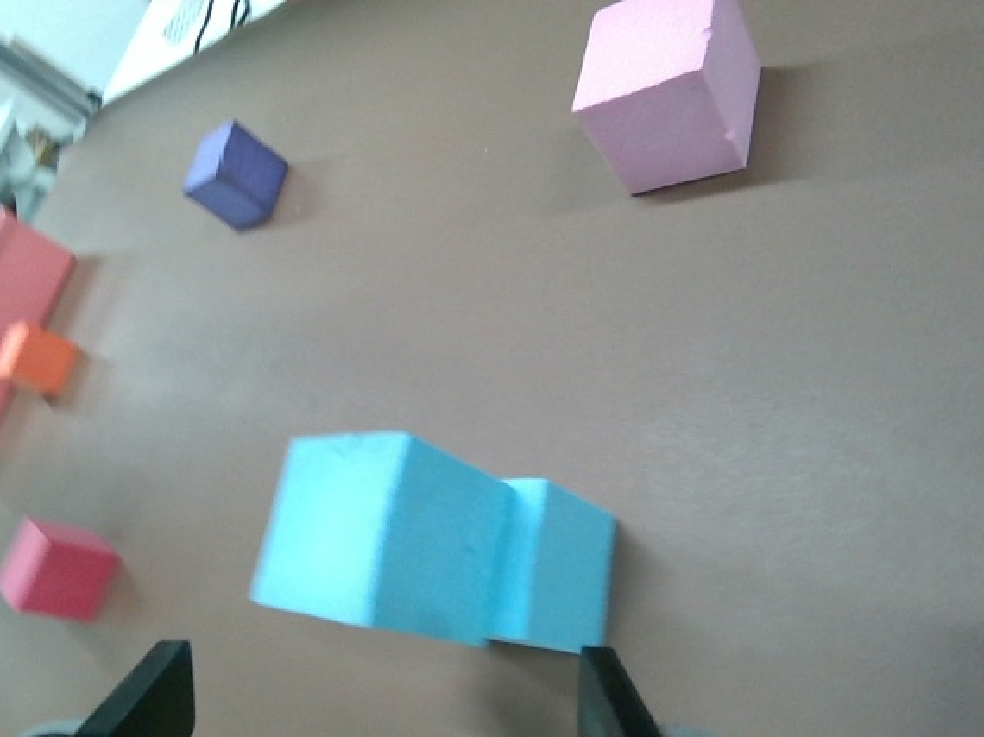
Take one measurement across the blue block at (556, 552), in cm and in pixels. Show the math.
Actual span ~ 5.8 cm
Opposite edges: (545, 647), (564, 489)
Span in the image = sqrt((564 - 545)**2 + (647 - 489)**2) = 159 px
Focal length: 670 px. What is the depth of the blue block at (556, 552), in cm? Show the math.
Depth = focal length * actual span / span in the image = 670 * 5.8 / 159 = 24.4 cm
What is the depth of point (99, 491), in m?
0.632
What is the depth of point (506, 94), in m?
0.448
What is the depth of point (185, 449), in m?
0.555
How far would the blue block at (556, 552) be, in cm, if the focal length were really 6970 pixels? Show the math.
Depth = focal length * actual span / span in the image = 6970 * 5.8 / 159 = 254.3 cm
